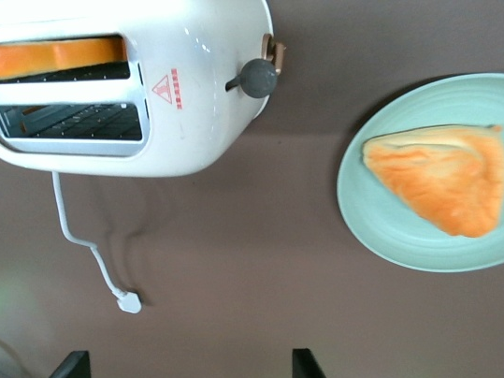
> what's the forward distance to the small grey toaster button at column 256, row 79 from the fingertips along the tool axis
Around 8.8 centimetres to go.
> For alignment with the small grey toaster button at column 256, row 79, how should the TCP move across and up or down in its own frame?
It's 3.4 centimetres right and 13.5 centimetres up in the gripper's frame.
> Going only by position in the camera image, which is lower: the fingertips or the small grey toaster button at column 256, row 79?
In the camera image, the fingertips appear lower than the small grey toaster button at column 256, row 79.
